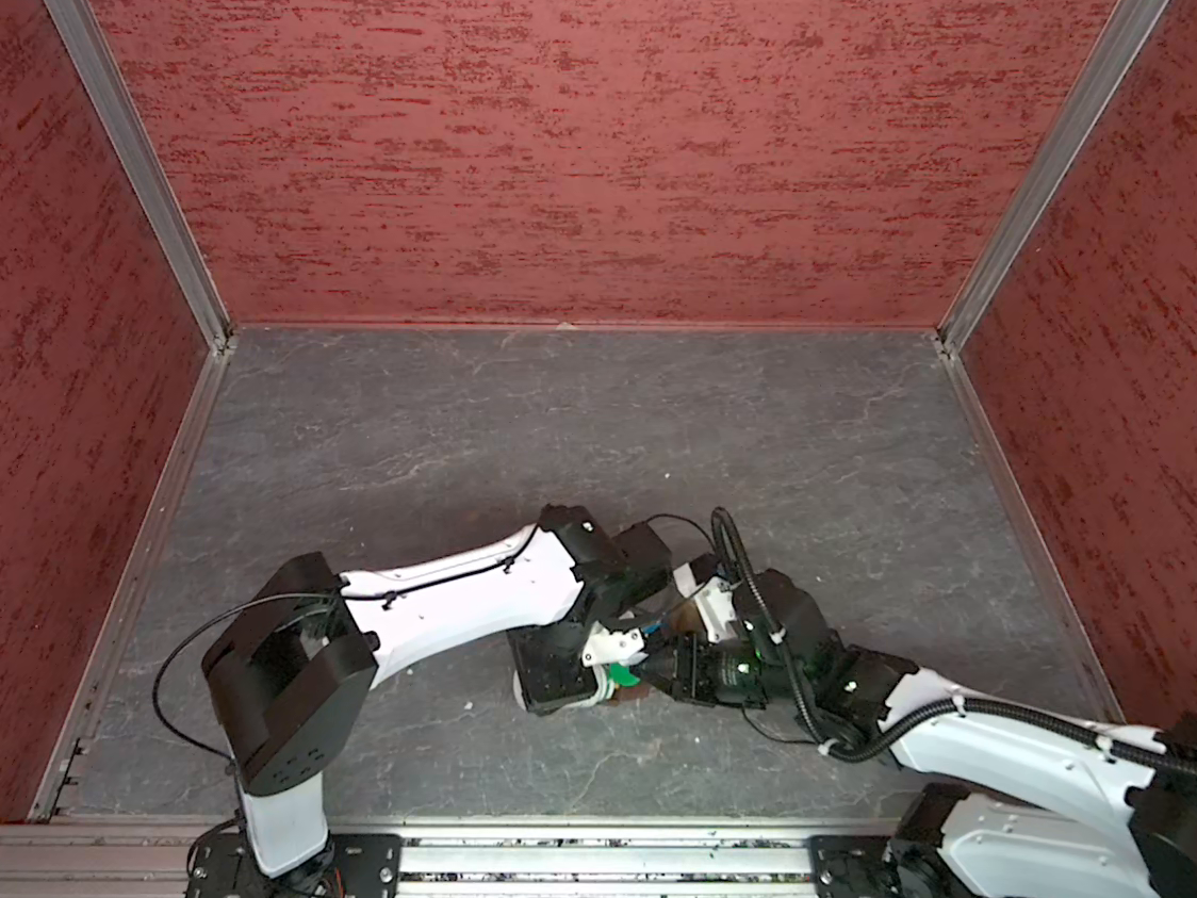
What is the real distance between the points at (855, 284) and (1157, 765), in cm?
84.8
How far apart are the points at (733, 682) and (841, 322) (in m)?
0.742
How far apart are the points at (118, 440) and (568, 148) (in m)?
0.705
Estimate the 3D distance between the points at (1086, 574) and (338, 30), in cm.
113.8
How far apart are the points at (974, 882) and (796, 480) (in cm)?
52.2
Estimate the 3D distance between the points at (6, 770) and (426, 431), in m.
0.601
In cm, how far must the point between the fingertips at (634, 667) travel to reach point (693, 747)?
11.8
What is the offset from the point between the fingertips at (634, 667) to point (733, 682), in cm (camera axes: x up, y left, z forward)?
2.0, -8.3, -9.9
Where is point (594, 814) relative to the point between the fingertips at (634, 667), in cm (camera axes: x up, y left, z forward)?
-14.5, 4.3, -2.2
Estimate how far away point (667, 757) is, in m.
0.835
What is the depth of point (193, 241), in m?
1.150
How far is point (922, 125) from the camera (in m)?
0.988
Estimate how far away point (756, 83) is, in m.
0.940
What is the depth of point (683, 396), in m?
1.155
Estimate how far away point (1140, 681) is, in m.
0.888
